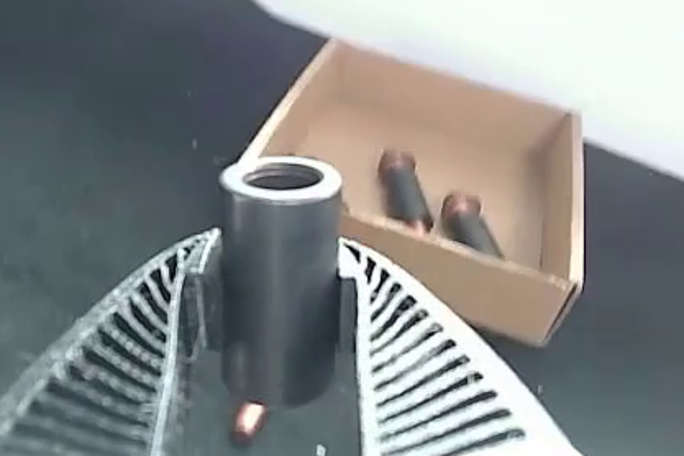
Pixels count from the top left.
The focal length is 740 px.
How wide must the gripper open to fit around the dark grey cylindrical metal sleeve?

1.9 cm

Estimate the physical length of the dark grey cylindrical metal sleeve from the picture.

4.3 cm

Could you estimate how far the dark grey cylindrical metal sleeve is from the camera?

12.2 cm

